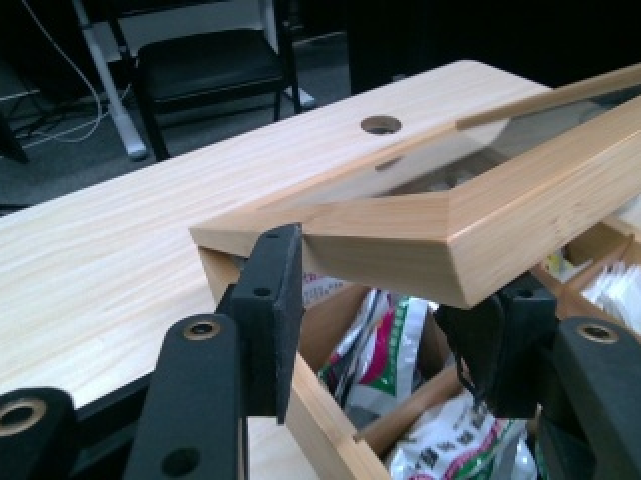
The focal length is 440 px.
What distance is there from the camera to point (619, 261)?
25.8cm

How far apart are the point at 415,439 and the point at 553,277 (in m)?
0.119

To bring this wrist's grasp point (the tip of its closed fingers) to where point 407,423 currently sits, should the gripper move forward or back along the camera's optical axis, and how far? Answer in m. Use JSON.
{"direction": "forward", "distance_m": 0.078}

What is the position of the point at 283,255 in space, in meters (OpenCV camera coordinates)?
(-0.008, 0.003, 0.091)

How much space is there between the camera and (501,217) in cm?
7.9

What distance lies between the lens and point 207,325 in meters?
0.073

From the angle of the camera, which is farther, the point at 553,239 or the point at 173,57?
the point at 173,57

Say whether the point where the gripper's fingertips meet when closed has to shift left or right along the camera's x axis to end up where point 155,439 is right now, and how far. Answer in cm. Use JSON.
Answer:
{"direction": "left", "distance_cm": 3.4}

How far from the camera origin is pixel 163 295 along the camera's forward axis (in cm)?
33.9

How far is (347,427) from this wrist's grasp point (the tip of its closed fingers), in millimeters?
97

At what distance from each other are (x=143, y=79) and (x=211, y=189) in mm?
936

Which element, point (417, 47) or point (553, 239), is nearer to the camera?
point (553, 239)

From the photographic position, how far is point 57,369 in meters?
0.295

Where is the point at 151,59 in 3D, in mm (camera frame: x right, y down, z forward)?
(-496, -532, 1291)

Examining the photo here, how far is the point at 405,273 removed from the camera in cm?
8.6

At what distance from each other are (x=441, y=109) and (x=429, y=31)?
1.067 metres

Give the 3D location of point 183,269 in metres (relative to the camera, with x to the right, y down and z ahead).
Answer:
(-0.111, 0.024, 0.358)

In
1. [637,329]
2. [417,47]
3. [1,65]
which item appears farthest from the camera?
[1,65]

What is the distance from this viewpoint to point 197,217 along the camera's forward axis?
0.410m

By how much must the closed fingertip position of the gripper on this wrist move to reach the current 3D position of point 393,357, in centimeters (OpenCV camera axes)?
(2.2, 5.1, 10.3)

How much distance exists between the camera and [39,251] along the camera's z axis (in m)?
0.384

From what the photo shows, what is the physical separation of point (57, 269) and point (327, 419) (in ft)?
0.954

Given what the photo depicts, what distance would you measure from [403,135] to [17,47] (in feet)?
6.546

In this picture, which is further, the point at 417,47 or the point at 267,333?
the point at 417,47

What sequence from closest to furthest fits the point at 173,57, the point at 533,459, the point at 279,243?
the point at 279,243, the point at 533,459, the point at 173,57

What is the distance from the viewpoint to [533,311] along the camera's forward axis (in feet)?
0.242

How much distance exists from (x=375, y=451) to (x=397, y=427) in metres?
0.014
